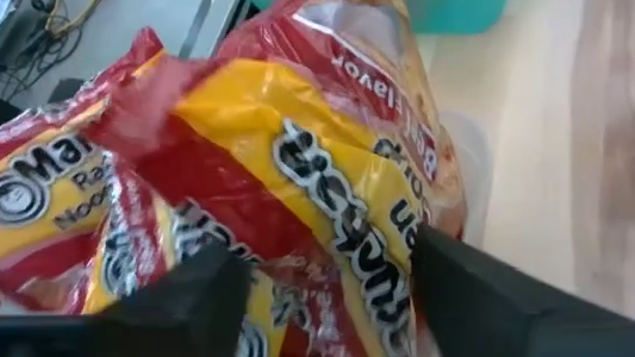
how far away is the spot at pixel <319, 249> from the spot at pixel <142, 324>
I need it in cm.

Going straight from the spot at pixel <142, 324> to the spot at pixel <319, 249> covers 4.9 centimetres.

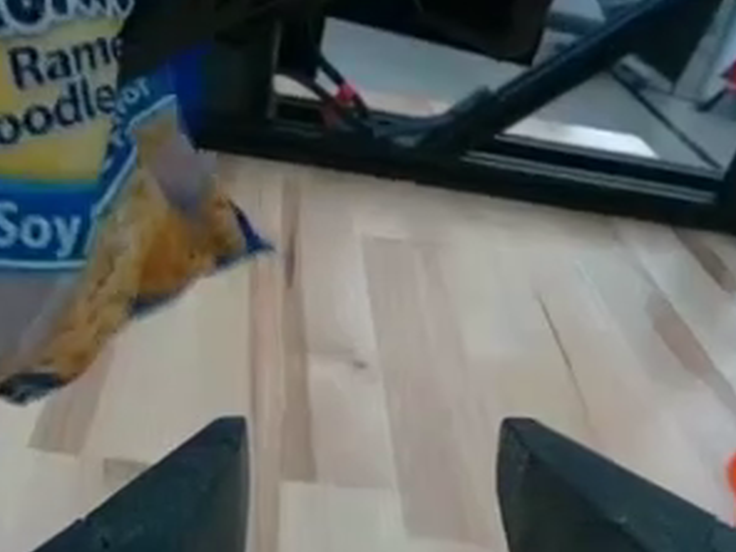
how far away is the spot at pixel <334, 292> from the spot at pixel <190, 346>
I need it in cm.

Going straight from the spot at pixel <190, 346> to the spot at pixel <334, 292> covers 8.8 centimetres.

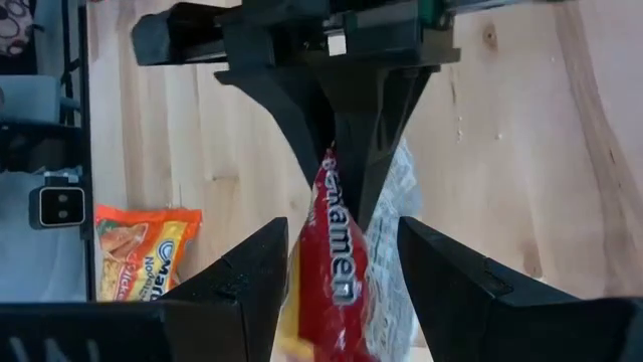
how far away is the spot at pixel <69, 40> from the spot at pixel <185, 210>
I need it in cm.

Going straight from the spot at pixel <185, 210> to the spot at pixel <69, 40> covers 228.2 centimetres.

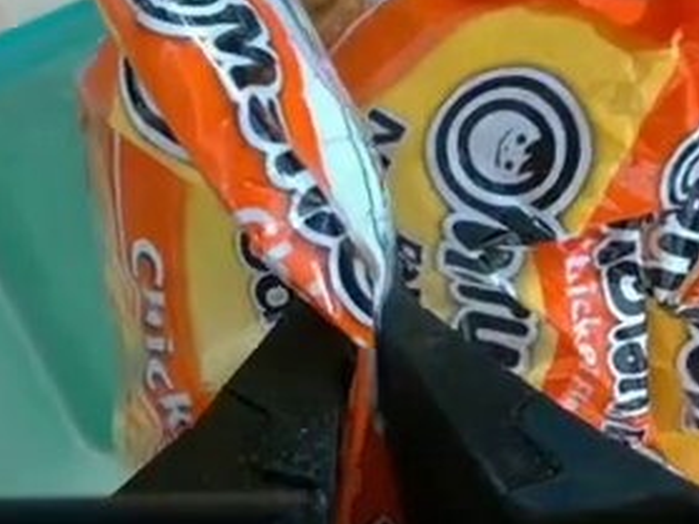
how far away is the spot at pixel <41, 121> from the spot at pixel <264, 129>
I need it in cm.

Going straight from the spot at pixel <264, 129> to the spot at pixel <41, 121> covers 13.2 centimetres.

